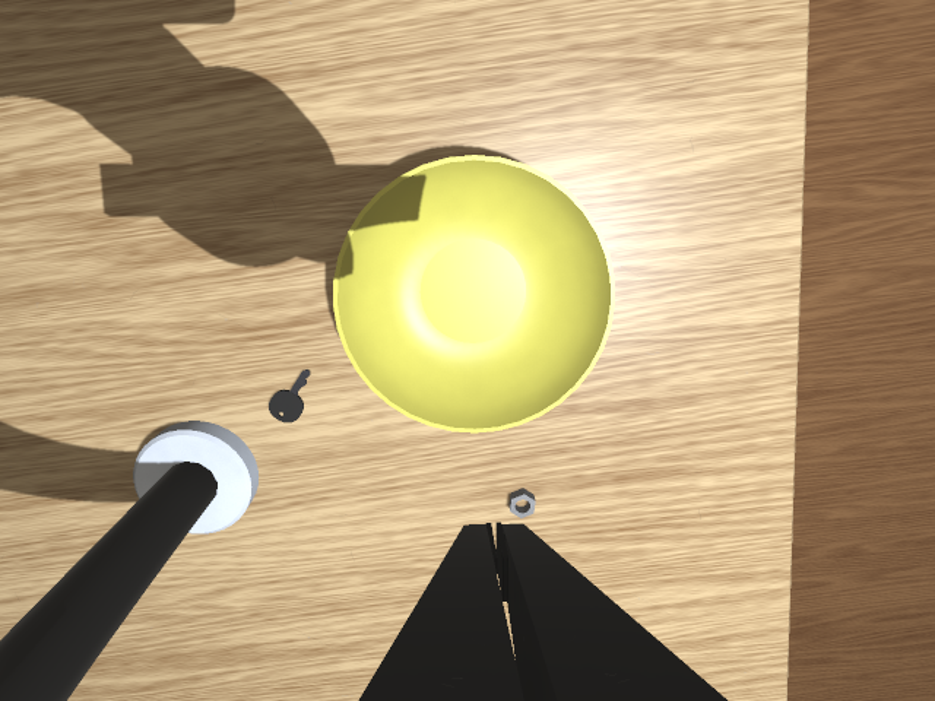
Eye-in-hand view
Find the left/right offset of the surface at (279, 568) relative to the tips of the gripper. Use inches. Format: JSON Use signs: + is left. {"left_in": 6.1}
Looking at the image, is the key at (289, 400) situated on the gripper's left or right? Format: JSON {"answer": "left"}
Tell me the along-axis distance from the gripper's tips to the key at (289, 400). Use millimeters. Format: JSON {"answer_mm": 306}
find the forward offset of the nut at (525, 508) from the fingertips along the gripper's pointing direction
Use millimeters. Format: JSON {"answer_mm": 316}
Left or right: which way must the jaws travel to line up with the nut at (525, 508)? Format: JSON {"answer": "right"}
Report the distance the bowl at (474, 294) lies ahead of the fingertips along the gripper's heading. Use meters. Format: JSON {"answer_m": 0.287}
